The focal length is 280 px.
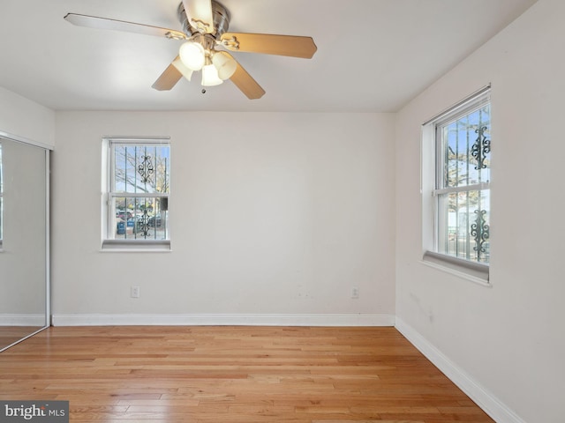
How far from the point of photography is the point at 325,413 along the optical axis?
180 centimetres

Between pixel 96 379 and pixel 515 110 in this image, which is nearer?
pixel 515 110

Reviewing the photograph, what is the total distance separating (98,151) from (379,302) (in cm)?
355

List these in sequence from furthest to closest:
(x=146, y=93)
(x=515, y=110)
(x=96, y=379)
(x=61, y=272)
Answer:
(x=61, y=272)
(x=146, y=93)
(x=96, y=379)
(x=515, y=110)

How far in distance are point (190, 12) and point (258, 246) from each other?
2.29 metres

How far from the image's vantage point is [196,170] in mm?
3145

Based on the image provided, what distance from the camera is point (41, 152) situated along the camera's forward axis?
302cm

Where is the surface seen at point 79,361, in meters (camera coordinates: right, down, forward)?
(-1.71, 1.26, 2.38)

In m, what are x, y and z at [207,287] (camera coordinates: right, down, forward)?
(-0.83, 0.85, 3.16)

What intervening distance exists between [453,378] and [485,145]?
174cm

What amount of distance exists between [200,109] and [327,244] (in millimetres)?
2028

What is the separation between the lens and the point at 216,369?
89.4 inches

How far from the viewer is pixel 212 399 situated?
1.92 m

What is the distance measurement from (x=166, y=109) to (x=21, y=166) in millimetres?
1492

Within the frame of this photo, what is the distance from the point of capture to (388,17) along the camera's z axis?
1.58 meters

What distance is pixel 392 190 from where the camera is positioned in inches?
125

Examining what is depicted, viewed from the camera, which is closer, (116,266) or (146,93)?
(146,93)

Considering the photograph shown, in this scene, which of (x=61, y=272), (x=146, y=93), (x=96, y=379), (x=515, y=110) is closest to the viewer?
(x=515, y=110)

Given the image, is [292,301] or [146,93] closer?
[146,93]

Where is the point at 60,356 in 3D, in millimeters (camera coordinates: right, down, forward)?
(-1932, 1264, 2469)

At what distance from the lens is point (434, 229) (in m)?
2.61

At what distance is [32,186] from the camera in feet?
9.49

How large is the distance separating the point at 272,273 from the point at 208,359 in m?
1.07
